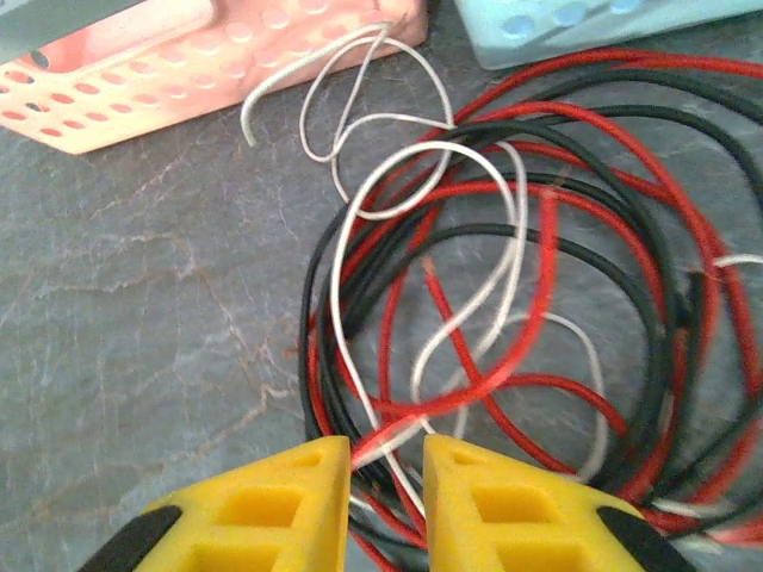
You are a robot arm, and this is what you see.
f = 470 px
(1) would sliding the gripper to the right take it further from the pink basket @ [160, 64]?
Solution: Yes.
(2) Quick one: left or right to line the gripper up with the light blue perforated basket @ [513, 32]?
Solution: Right.
